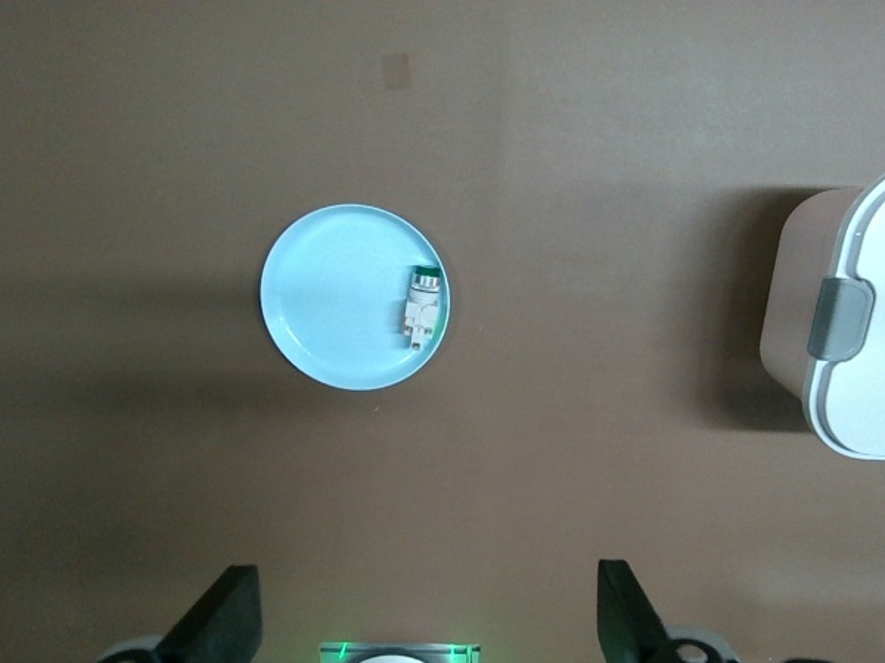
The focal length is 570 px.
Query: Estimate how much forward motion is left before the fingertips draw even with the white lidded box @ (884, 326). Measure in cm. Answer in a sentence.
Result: The gripper's remaining advance to be level with the white lidded box @ (884, 326) is 27.9 cm.
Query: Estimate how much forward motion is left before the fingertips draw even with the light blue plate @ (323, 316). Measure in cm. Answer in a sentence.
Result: The gripper's remaining advance to be level with the light blue plate @ (323, 316) is 42.1 cm.
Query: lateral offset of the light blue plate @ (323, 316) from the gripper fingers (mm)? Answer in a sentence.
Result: The lateral move that lines the hand up with the light blue plate @ (323, 316) is 136 mm to the left.
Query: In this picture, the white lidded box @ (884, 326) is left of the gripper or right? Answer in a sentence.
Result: For alignment with the white lidded box @ (884, 326), the direction of travel is right.
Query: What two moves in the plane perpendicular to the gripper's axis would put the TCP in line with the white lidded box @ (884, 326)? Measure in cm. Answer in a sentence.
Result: The gripper should go 33.0 cm to the right and 6.4 cm up.
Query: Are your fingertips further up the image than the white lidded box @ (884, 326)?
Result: No.
